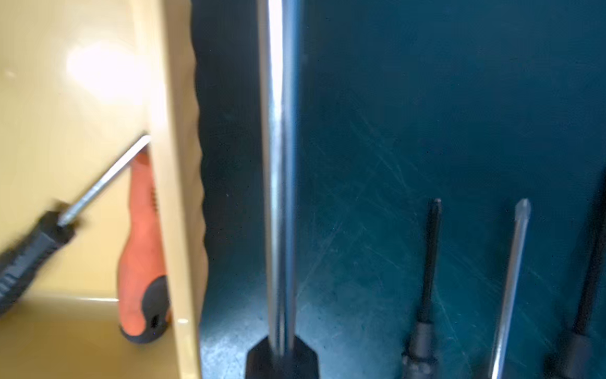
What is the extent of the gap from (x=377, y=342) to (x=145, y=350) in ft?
0.348

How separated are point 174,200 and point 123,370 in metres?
0.101

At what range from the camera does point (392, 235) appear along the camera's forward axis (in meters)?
0.160

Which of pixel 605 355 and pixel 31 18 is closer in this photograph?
pixel 31 18

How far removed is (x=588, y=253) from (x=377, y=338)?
0.295 feet

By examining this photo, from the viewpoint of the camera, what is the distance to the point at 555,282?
155 millimetres

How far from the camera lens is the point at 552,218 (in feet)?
0.510

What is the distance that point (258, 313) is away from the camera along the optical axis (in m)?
0.164

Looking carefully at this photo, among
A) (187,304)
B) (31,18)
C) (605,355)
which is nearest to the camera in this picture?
(187,304)

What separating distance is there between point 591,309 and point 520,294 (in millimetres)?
25

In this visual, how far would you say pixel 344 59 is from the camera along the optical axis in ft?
0.530

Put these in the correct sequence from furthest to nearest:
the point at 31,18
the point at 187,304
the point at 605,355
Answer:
the point at 605,355, the point at 31,18, the point at 187,304

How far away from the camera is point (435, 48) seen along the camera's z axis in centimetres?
15.9

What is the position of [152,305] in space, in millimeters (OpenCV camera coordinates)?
(-65, 46, 141)

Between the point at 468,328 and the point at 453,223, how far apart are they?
0.142ft

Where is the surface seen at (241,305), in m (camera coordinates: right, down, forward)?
(-0.030, 0.053, 0.164)

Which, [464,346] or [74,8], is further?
[464,346]

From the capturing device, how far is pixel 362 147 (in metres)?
0.161

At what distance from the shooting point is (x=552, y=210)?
156 mm

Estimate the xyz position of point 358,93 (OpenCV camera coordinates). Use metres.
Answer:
(0.023, -0.038, 0.161)

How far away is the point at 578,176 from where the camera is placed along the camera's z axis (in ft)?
0.508

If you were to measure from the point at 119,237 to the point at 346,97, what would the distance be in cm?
11.9

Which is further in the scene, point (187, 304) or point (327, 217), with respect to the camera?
point (327, 217)
